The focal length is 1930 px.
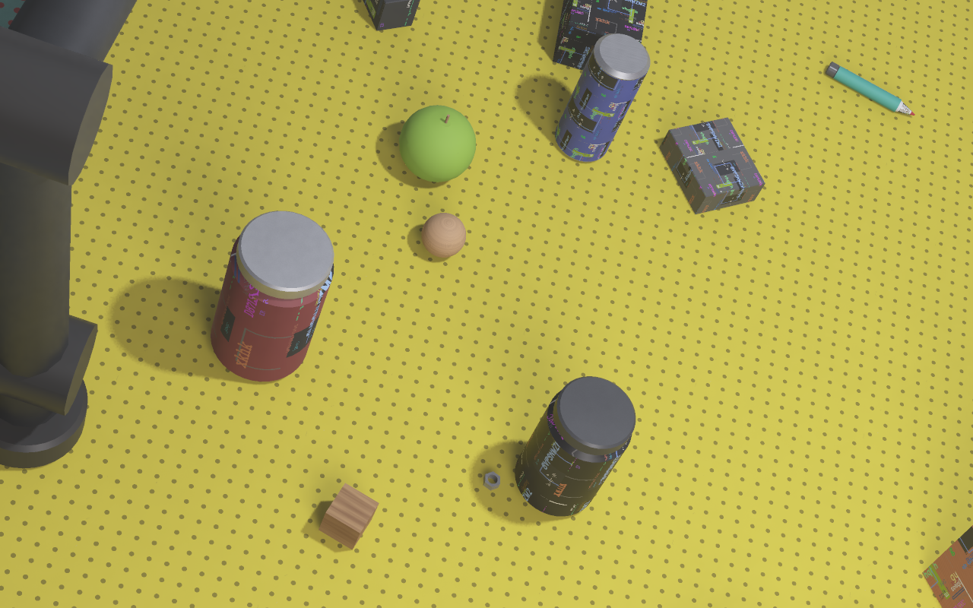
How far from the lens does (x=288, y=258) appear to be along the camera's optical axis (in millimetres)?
1510

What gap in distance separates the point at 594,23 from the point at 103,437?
631mm

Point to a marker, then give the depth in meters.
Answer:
[866,89], 1.955 meters

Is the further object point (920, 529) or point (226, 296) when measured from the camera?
point (920, 529)

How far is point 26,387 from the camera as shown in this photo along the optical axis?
1.432m

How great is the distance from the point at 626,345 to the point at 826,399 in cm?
19.1

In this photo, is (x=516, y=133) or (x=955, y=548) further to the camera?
(x=516, y=133)

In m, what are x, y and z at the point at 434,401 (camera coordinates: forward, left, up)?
(1.646, 0.044, -0.083)

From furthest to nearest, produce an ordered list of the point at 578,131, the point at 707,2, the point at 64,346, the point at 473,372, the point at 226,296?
1. the point at 707,2
2. the point at 578,131
3. the point at 473,372
4. the point at 226,296
5. the point at 64,346

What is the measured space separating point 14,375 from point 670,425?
579 millimetres

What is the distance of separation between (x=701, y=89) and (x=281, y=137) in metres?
0.435

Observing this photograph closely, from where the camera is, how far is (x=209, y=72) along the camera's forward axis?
1.771 metres

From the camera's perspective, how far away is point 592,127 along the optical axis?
5.833 ft

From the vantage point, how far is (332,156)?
1.755 metres

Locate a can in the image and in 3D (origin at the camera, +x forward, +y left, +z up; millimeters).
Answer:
(602, 96), at (1743, -105, 187)

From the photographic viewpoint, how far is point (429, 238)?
170.0 centimetres

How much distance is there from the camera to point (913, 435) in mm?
1755

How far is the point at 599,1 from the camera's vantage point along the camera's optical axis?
1.863m

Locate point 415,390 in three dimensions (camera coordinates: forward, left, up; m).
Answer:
(1.647, 0.061, -0.074)
